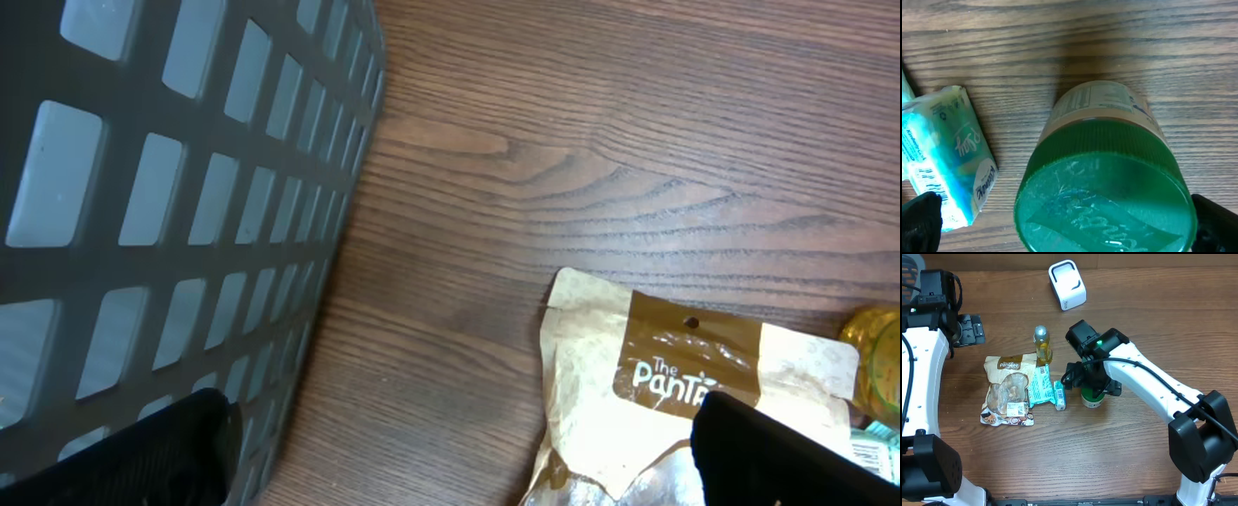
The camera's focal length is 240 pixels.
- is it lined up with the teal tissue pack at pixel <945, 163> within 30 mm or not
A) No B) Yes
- A
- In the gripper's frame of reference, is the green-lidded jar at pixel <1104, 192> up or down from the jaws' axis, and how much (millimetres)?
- up by 14 mm
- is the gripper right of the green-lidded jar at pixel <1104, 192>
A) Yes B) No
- B
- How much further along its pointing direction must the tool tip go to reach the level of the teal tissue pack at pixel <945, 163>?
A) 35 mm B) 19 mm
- A
